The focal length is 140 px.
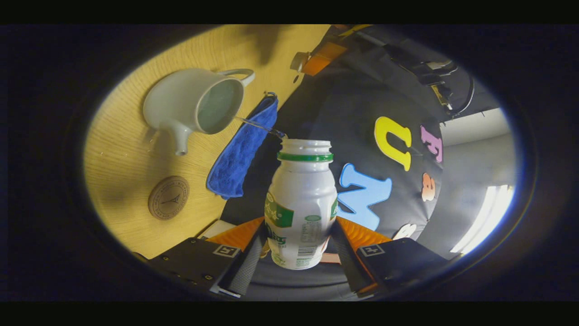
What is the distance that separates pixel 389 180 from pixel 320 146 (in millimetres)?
586

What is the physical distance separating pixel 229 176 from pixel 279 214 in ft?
0.742

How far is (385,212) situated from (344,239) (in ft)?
1.923

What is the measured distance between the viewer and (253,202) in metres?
0.441

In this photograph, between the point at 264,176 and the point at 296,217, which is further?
the point at 264,176

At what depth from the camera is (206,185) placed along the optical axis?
0.813 feet

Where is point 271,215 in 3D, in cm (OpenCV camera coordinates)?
(-1.6, 3.9, 10.9)

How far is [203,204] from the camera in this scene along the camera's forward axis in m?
0.267

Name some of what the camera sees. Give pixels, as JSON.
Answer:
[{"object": "open white ceramic teapot", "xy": [194, 106]}, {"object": "thin water stream", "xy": [260, 126]}]

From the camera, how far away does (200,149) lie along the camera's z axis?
17.8cm

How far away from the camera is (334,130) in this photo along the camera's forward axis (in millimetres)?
498

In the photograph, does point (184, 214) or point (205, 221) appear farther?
point (205, 221)

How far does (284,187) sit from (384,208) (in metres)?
0.616

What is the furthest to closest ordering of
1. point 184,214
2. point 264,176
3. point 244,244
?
point 264,176, point 184,214, point 244,244

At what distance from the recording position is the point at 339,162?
504 mm

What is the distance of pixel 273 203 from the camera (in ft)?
0.347

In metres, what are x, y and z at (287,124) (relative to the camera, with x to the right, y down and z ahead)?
(-0.010, -0.217, 0.502)

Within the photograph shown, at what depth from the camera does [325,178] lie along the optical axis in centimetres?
10.1
